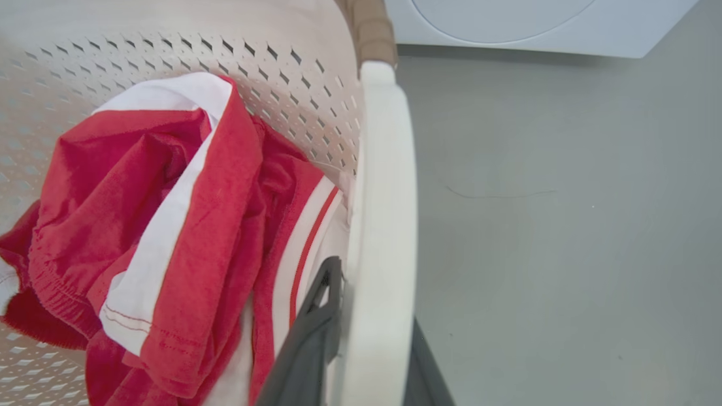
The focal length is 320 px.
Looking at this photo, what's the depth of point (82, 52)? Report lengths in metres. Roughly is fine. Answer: Approx. 0.16 m
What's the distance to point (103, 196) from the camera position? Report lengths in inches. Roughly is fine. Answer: Approx. 6 in
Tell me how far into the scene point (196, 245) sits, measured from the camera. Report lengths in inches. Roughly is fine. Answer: Approx. 5 in
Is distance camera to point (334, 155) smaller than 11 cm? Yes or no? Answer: No
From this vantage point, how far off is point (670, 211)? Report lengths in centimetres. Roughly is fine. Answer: Approx. 18 cm
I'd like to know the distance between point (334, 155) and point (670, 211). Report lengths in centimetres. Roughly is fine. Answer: Approx. 20 cm
